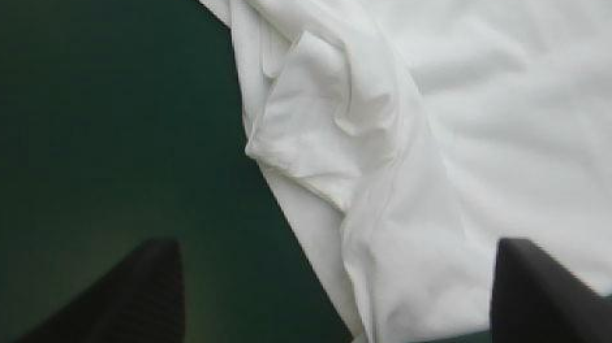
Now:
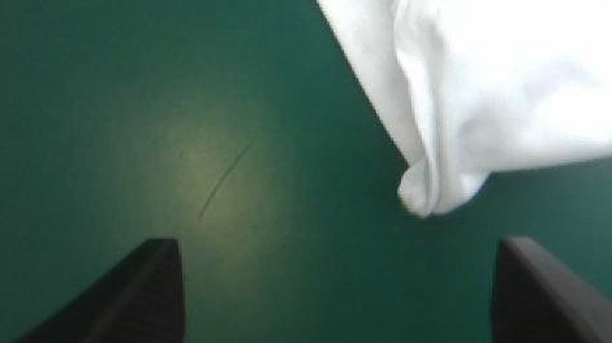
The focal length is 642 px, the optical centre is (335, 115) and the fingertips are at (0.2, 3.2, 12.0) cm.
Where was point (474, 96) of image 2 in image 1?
[396, 295]
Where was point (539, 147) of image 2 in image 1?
[439, 326]
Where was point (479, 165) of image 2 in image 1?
[401, 339]
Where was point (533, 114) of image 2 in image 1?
[435, 305]
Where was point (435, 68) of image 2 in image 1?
[370, 276]
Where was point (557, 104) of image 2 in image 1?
[451, 297]
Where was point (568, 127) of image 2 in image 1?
[458, 312]
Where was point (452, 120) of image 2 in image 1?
[381, 310]
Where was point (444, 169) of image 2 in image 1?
[378, 342]
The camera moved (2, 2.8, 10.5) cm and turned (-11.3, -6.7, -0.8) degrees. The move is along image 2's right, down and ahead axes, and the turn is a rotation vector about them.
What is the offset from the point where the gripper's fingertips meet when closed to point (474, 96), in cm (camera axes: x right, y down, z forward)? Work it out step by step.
In image 1: (396, 295)
Lens distortion: small
Without the rotation = (396, 295) rotated by (11.3, 6.7, 0.8) degrees = (468, 167)
Shift in y = 167 - 96 = 71 px
Pixels from centre = 167 - 115 = 52 px
Depth = (focal length * move down - pixels from centre * move ahead) / shift = (642 * 2.8 - 52 * 10.5) / 71 = (1797.6 - 546) / 71 = 1251.6 / 71 = 17.6 cm
Right of the camera = (x - centre x) * depth / focal length = (474 - 335) * 17.6 / 642 = 3.8 cm
Down from the camera = (y - centre y) * depth / focal length = (96 - 115) * 17.6 / 642 = -0.5 cm
From the fingertips = (right, down, depth) - fingertips = (3.8, -0.5, 17.6) - (0.2, 3.2, 12.0) = (3.6, -3.7, 5.6) cm
Between the fingers? no
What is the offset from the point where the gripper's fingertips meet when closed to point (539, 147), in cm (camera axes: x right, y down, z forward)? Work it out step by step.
In image 1: (439, 326)
Lens distortion: small
Without the rotation = (439, 326) rotated by (11.3, 6.7, 0.8) degrees = (510, 198)
Shift in y = 198 - 147 = 51 px
Pixels from centre = 198 - 115 = 83 px
Depth = (focal length * move down - pixels from centre * move ahead) / shift = (642 * 2.8 - 83 * 10.5) / 51 = (1797.6 - 871.5) / 51 = 926.1 / 51 = 18.2 cm
Right of the camera = (x - centre x) * depth / focal length = (539 - 335) * 18.2 / 642 = 5.8 cm
Down from the camera = (y - centre y) * depth / focal length = (147 - 115) * 18.2 / 642 = 0.9 cm
From the fingertips = (right, down, depth) - fingertips = (5.8, 0.9, 18.2) - (0.2, 3.2, 12.0) = (5.6, -2.3, 6.2) cm
Between the fingers? no
